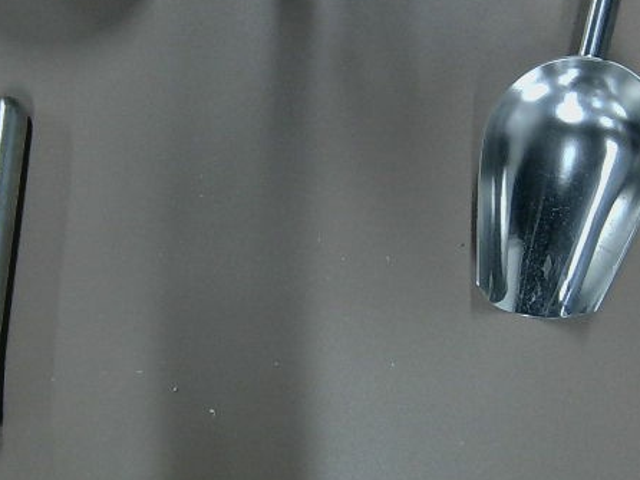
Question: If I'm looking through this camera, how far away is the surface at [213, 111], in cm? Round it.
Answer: 41

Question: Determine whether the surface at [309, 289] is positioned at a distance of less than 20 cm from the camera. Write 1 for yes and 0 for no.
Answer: 0

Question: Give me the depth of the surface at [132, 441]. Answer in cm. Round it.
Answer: 41

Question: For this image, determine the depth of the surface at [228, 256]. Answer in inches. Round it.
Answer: 16

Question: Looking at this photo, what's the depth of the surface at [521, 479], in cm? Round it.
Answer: 39

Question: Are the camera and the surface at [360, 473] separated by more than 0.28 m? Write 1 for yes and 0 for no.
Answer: 1

